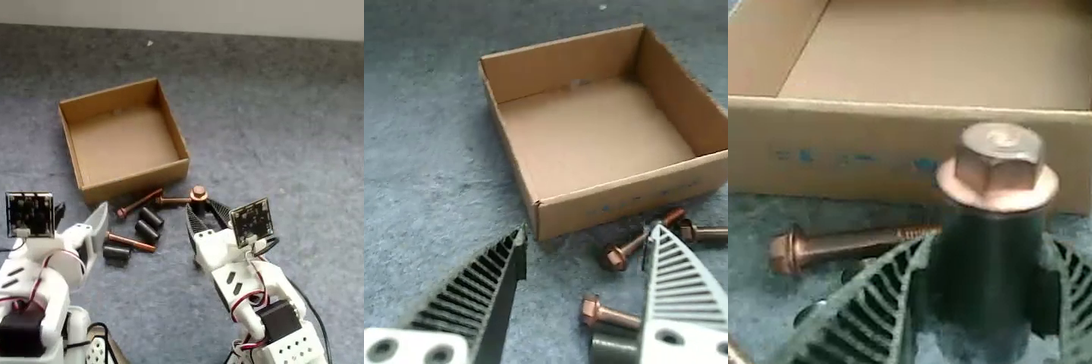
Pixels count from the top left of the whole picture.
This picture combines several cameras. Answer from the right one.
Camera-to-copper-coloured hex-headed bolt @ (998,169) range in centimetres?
10.0 centimetres
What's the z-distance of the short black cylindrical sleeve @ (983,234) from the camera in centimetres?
10.4 centimetres
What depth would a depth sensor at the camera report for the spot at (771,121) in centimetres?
23.4 centimetres
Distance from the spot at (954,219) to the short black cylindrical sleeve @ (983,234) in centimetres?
0.6 centimetres
